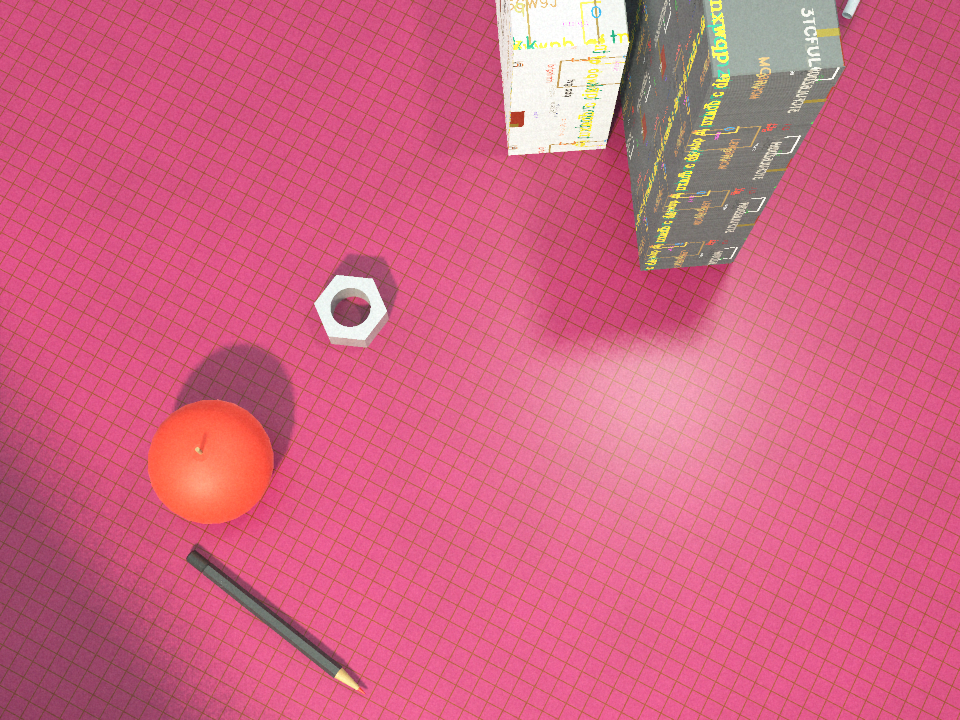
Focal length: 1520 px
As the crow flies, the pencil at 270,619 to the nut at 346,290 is 20.2cm.
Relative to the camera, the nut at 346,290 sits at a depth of 92.5cm.
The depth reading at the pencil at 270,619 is 88.9cm.
